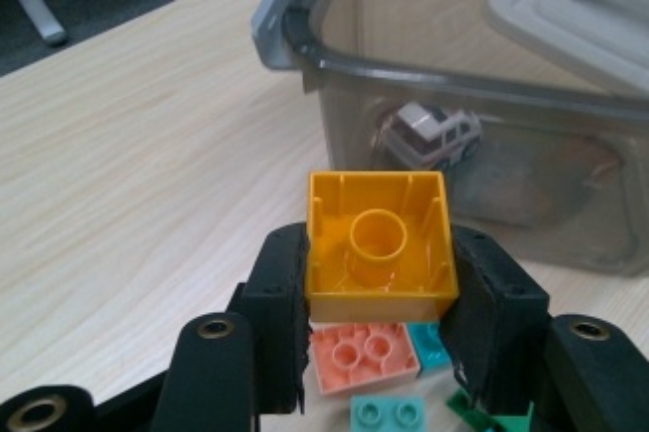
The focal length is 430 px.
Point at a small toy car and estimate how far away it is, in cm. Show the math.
Pixel: (431, 134)
Edges: (383, 135), (480, 135)
Span in the image = 480 - 383 = 97 px
Physical span ≈ 4.1 cm
Depth = focal length · physical span / span in the image = 430 · 4.1 / 97 = 18.2 cm
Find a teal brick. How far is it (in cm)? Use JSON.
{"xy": [387, 417], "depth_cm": 18.4}
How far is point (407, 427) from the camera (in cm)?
18.1
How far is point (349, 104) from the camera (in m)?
0.178
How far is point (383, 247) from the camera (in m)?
0.113
